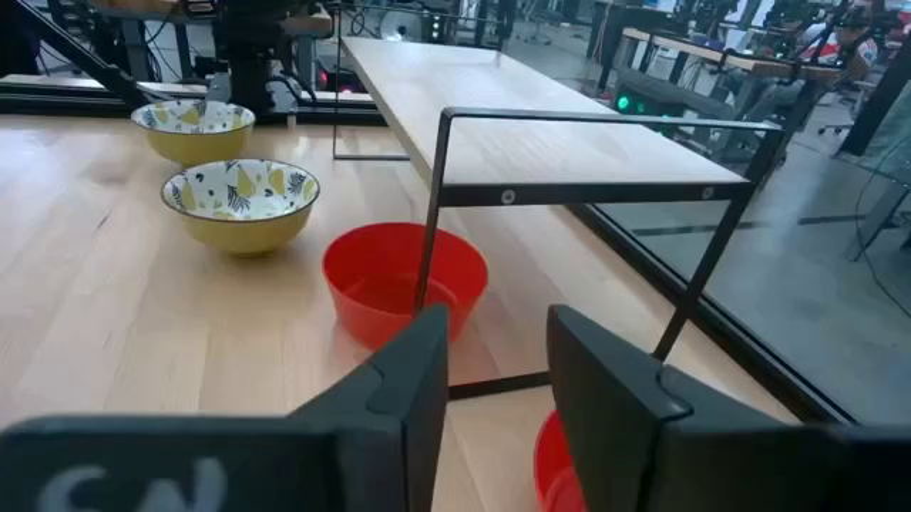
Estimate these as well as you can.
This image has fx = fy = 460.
Operator: how far left-right is the plain red mini bowl located at (372, 260) relative to the hand
(Unit: cm)
Robot: 7.8 left
Operator: What is the depth gap between the gripper fingertips and the patterned bowl located at (242, 199), along the approach direction only? (Unit: cm)
Robot: 30.9
Operator: Does reaching the patterned bowl located at (242, 199) mean moving the hand left or right?
Robot: left
Operator: Is the plain red mini bowl located at (372, 260) still farther away than 35 centimeters along the line the tool tip is pointing? Return a boolean.
Robot: false
